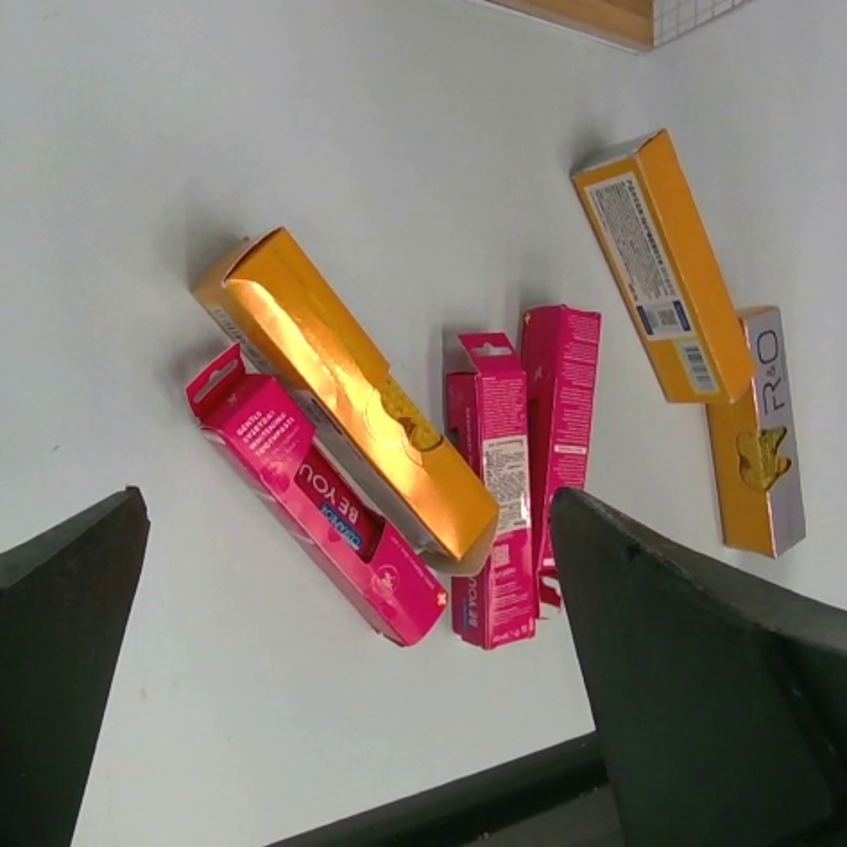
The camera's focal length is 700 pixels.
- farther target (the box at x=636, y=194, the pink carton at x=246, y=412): box
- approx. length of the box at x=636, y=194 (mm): 188
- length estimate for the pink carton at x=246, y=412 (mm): 177
